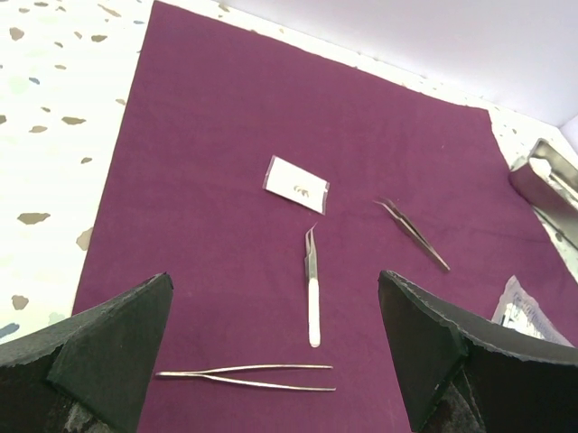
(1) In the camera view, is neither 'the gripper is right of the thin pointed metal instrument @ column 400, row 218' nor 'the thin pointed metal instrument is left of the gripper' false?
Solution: no
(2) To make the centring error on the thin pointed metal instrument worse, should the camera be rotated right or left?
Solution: left
